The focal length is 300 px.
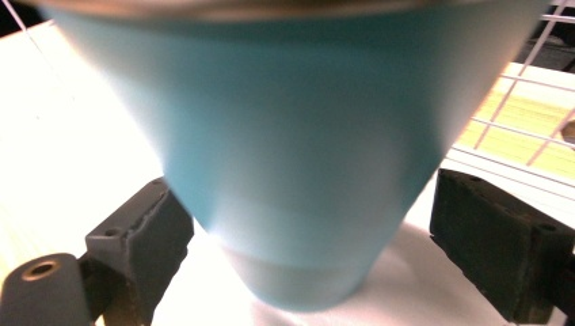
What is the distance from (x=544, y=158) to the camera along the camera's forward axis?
0.18m

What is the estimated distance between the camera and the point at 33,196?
0.17 m

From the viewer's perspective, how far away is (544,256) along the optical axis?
0.06 m

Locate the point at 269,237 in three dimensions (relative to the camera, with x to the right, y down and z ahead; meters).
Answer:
(-0.004, 0.018, 0.072)

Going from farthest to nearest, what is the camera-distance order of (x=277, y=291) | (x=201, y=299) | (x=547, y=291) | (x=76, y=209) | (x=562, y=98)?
(x=562, y=98) → (x=76, y=209) → (x=201, y=299) → (x=277, y=291) → (x=547, y=291)

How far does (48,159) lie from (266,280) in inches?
6.98

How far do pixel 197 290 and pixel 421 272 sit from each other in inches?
3.98

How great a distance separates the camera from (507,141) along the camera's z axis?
0.19m

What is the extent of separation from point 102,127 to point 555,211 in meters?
0.28

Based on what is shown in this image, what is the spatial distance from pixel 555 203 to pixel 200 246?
19.1 centimetres

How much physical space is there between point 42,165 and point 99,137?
0.117 feet

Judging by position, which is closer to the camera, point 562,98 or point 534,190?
point 534,190

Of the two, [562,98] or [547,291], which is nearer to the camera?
[547,291]

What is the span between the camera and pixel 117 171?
0.591 feet

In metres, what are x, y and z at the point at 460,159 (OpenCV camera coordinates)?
(0.108, -0.002, 0.183)

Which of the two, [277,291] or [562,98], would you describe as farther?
[562,98]

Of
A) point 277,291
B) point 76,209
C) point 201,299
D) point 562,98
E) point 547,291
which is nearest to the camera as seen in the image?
point 547,291

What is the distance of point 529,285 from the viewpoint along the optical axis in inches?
2.46

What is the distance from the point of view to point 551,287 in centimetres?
6.3

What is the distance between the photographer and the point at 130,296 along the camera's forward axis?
61mm

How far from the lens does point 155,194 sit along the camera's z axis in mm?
73

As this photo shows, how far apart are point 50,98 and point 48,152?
0.237ft

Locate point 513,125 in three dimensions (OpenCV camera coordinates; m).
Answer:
(0.159, -0.026, 0.206)
